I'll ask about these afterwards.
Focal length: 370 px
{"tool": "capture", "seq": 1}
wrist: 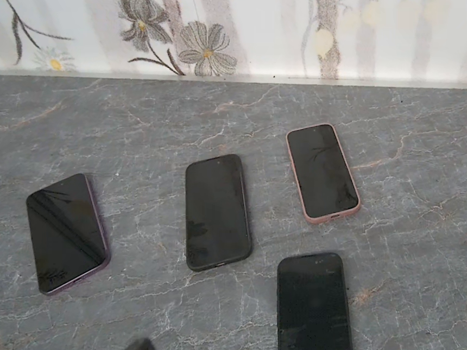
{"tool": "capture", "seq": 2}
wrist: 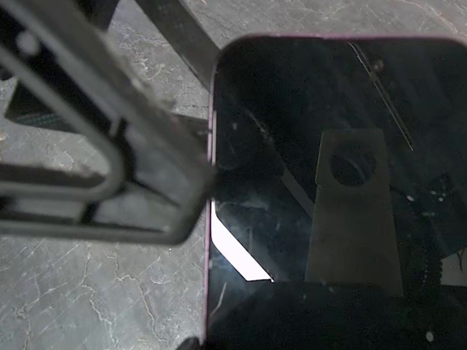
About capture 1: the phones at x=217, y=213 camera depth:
48.9cm.
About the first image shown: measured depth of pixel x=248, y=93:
62.8cm.
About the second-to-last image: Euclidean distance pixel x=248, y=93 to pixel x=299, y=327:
37.0cm.
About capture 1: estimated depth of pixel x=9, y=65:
81.4cm.
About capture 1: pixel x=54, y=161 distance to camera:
61.4cm.
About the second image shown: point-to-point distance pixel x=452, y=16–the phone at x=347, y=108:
44.3cm.
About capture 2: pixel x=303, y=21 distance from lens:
46.8cm.
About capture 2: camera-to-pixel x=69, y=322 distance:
37.1cm.
